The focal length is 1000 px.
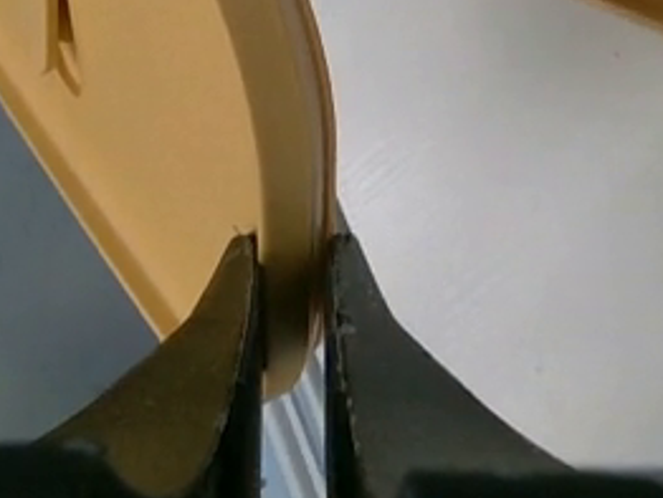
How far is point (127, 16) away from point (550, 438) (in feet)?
0.820

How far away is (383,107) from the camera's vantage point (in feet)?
1.339

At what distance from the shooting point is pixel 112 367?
58.5 centimetres

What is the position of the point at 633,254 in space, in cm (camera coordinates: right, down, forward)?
(9.8, 0.1, 32.5)

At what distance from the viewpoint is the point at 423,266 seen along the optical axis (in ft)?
1.302

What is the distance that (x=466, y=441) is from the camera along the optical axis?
7.9 centimetres

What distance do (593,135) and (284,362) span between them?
257 mm

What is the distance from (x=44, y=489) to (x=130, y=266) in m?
0.162

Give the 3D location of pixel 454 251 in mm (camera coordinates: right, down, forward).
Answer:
(47, 0, 385)

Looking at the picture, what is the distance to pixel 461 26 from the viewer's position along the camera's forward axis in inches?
14.72

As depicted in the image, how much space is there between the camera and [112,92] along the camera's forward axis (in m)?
0.177

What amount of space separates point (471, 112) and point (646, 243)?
0.283 feet

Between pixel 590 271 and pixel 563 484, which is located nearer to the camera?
pixel 563 484

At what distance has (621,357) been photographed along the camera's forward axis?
1.091 ft

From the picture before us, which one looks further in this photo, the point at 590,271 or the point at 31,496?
the point at 590,271

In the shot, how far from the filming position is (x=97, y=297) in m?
0.596

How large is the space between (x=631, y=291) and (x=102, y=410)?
0.876 ft

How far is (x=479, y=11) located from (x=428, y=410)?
0.986 feet

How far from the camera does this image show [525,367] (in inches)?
14.30

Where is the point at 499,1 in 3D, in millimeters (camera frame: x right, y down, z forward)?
(62, -92, 359)
